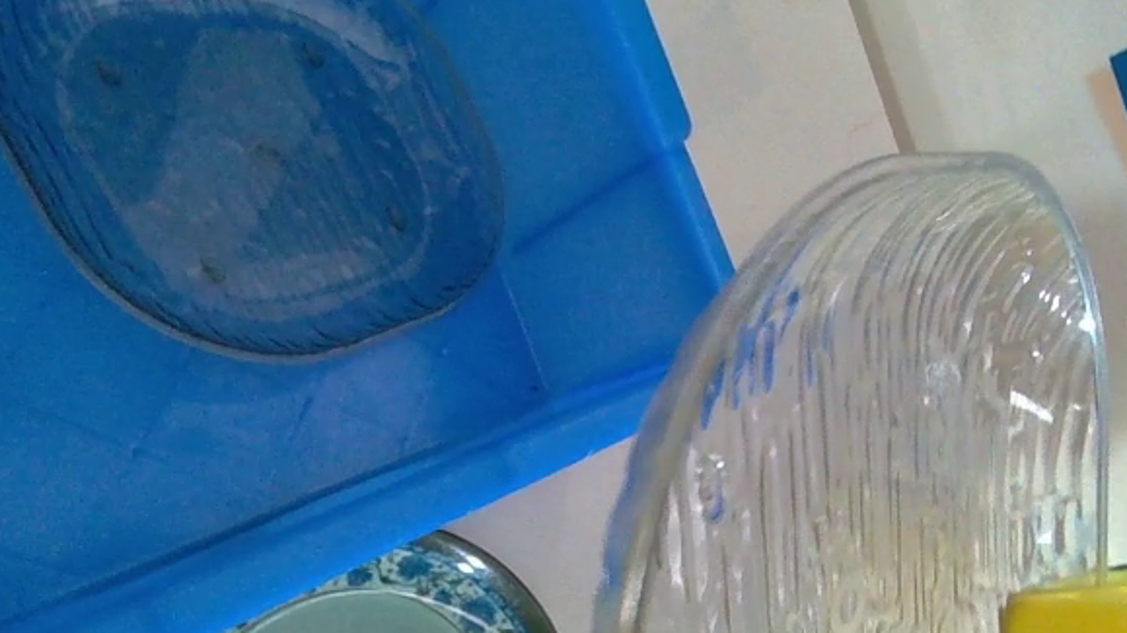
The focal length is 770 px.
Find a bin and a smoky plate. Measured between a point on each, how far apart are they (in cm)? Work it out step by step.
Bin: pixel (277, 456), depth ≈ 23.0 cm
Smoky plate: pixel (238, 145), depth ≈ 23.6 cm
Difference in the image plane ≈ 9.8 cm
Depth difference = 23.6 − 23.0 = 0.6 cm
Total distance = √(difference in the image plane² + depth difference²) = √(9.8² + 0.6²) = 9.8 cm
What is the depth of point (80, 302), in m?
0.205
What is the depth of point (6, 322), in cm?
19.4
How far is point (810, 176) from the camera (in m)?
0.472
